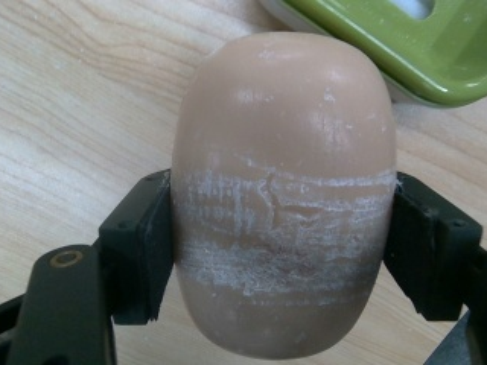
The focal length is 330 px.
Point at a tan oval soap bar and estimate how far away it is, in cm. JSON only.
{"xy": [285, 155], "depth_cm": 6.8}
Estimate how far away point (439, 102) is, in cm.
9.9
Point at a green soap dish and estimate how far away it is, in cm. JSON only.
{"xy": [448, 47], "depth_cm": 12.0}
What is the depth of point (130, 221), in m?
0.07
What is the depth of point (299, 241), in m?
0.07
